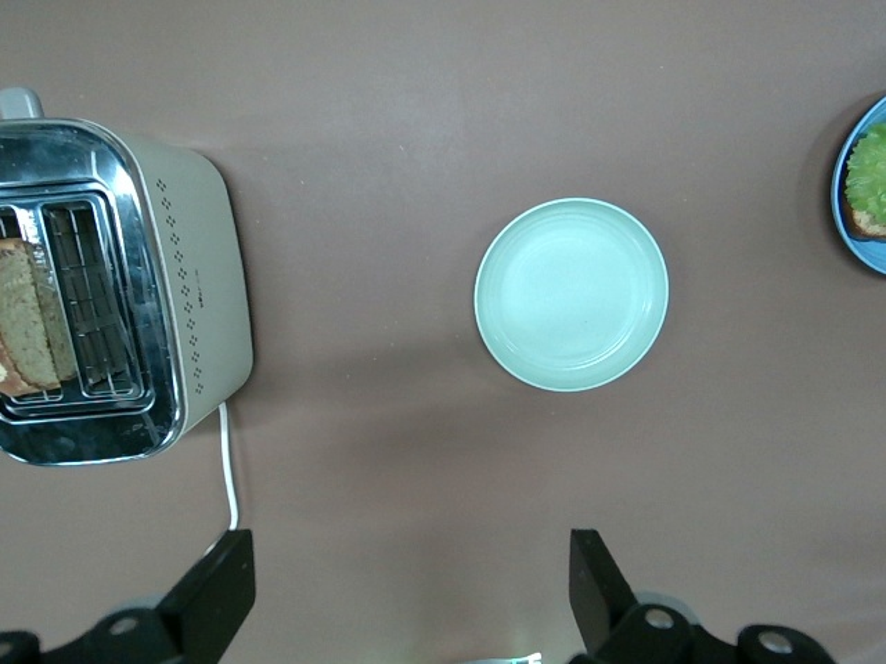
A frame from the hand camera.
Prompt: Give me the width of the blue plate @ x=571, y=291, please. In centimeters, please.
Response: ~19.9 centimetres.

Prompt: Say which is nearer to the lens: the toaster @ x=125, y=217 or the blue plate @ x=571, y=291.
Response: The toaster.

